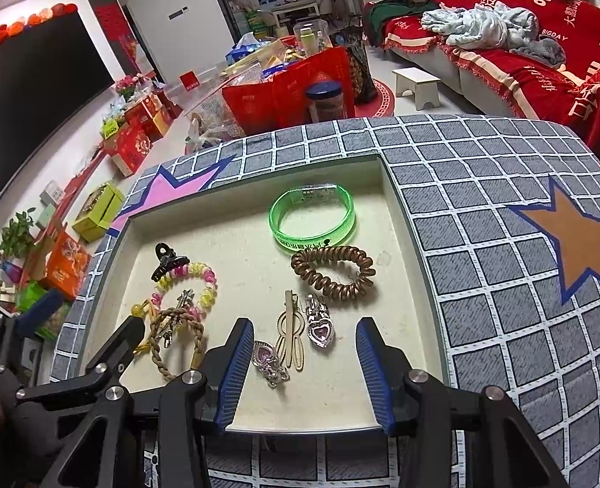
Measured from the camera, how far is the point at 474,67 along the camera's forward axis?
831mm

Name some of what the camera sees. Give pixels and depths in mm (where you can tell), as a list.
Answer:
- beige clip (291, 335): 175 mm
- red sofa (575, 67)
- red bag (289, 89): 574 mm
- brown spiral tie (337, 287)
- grey checked cover (509, 309): 147 mm
- jar (326, 102): 585 mm

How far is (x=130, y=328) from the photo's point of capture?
134 mm

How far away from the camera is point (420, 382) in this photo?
70mm

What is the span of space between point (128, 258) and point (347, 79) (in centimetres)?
67.4

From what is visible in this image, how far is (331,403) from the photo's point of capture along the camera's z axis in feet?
0.474

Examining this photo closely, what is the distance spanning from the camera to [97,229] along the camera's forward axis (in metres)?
1.360

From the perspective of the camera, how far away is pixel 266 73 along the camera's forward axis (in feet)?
2.460

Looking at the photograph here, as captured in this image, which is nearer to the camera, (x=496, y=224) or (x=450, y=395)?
(x=450, y=395)

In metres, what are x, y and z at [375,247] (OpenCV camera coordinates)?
(0.058, 0.003, 0.206)

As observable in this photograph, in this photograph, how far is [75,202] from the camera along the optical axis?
1375mm

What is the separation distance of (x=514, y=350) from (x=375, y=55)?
293.4 centimetres

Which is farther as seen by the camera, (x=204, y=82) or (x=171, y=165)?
(x=204, y=82)

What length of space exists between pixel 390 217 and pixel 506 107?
1.021m

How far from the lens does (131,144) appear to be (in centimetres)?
178.9

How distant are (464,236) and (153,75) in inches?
150.15

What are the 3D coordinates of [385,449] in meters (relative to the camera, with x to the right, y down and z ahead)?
(0.050, 0.119, 0.119)

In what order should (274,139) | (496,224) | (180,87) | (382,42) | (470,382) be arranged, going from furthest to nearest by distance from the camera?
(382,42)
(180,87)
(274,139)
(496,224)
(470,382)
